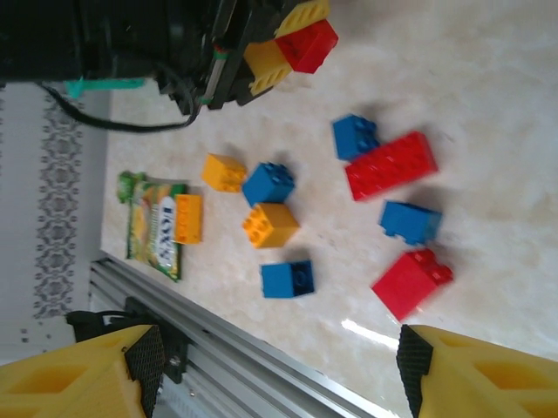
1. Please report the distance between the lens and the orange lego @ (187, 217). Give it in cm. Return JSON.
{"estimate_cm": 44.2}
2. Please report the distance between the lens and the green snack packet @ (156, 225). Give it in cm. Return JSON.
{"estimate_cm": 49.4}
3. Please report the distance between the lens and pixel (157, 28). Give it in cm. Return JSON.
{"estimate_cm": 15.8}
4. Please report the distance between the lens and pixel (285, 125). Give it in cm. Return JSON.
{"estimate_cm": 35.2}
